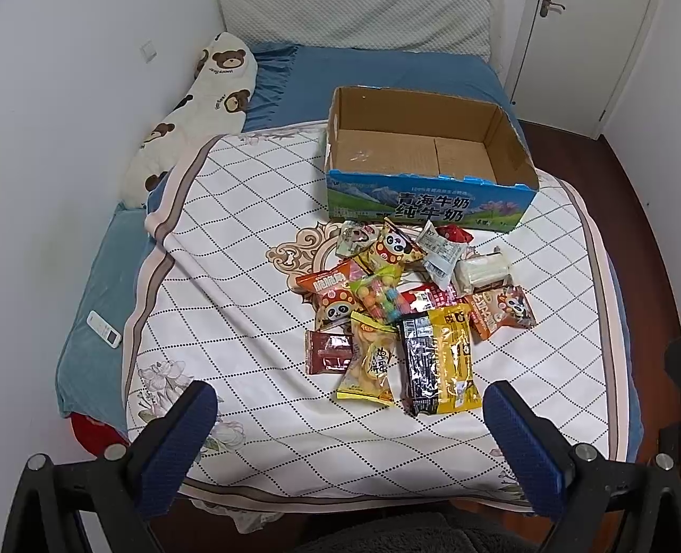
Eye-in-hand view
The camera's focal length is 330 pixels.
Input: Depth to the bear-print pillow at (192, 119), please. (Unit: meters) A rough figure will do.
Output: Roughly 1.07 meters from the viewpoint.
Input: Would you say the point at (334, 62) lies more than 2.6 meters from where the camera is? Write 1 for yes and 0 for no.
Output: 0
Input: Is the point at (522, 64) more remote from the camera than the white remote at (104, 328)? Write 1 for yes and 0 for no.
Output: 1
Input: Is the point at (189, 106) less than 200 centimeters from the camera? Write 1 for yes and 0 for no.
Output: 1
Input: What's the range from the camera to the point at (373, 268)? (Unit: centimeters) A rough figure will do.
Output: Somewhere near 48 centimeters.
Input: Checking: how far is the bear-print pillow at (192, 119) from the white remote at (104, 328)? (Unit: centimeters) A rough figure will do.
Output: Around 83 centimeters.
